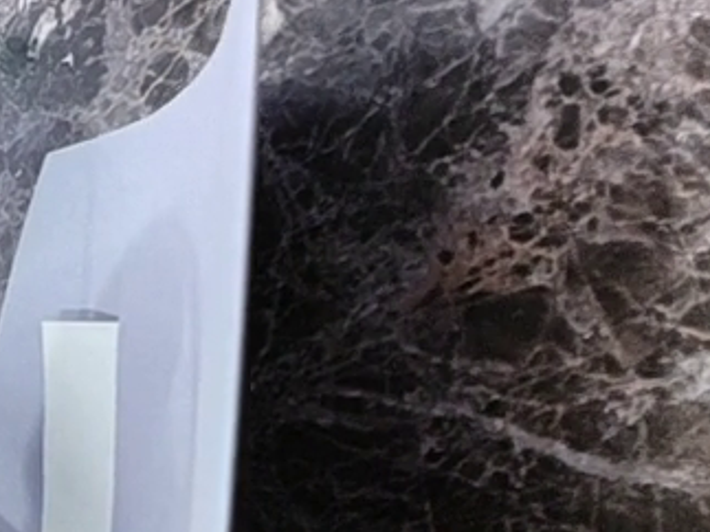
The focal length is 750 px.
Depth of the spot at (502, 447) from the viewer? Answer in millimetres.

93 millimeters.

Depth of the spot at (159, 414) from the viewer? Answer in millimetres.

133 millimeters.

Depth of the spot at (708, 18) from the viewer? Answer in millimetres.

81 millimeters.

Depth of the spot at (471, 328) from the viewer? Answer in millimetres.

98 millimeters.

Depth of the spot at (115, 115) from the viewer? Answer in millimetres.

159 millimeters.

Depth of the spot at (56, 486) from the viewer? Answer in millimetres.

157 millimeters.

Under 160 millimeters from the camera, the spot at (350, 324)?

Yes.

